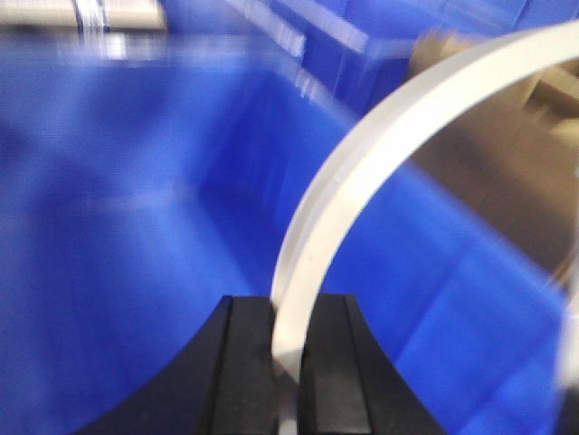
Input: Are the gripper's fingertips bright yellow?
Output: No, the gripper's fingertips are black.
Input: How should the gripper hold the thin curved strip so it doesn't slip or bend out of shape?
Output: Firmly but gently
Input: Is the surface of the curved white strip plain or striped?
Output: Plain
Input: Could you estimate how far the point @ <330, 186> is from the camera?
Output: About 101mm.
